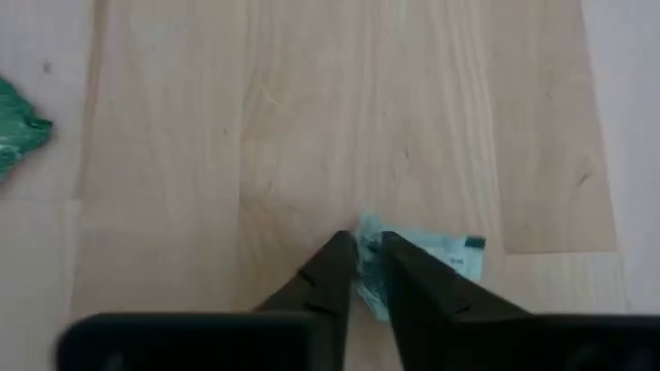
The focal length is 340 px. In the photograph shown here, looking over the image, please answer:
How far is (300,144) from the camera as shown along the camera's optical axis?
107 millimetres

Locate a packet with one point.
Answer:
(438, 254)

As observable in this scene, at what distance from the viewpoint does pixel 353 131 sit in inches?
4.40

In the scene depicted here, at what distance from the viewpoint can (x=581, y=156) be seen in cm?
13.0

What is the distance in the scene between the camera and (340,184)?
0.108 m

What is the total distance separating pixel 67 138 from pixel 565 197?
16.9 cm

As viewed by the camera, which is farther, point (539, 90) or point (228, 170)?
point (539, 90)

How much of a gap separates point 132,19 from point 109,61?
1.5cm

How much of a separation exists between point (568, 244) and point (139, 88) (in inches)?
6.18

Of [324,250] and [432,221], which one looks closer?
[324,250]

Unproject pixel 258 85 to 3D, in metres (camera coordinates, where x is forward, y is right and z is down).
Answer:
(0.107, -0.024, -0.033)

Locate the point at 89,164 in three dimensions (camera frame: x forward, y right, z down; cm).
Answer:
(9.4, -6.9, -0.7)

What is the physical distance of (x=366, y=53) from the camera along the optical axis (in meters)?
0.117

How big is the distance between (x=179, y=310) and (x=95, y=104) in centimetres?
6.5

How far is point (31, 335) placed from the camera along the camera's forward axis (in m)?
0.086

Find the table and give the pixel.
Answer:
(310, 124)

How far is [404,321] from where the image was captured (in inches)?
3.14

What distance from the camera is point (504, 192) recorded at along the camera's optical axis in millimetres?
120
